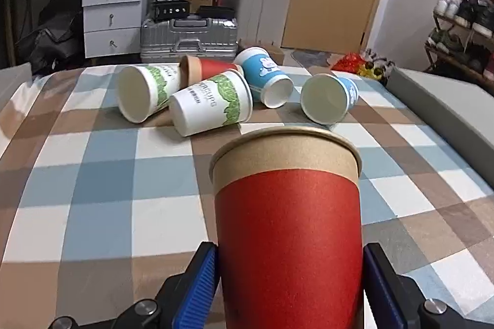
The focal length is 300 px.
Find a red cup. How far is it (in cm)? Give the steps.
Pixel: (285, 185)
Endpoints: (219, 247), (362, 244)
Apparent size = √((362 - 219)² + (247 - 244)²) = 143 px
True size ≈ 5.3 cm
Distance = focal length · true size / apparent size = 300 · 5.3 / 143 = 11.1 cm
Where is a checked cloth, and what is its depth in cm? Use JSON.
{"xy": [76, 207], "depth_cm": 22.0}
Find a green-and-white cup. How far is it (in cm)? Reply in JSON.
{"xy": [217, 101], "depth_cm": 32.1}
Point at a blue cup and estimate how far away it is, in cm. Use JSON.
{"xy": [269, 84], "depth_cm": 39.9}
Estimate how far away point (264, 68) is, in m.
0.410
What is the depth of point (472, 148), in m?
0.433
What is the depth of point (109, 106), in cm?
35.6
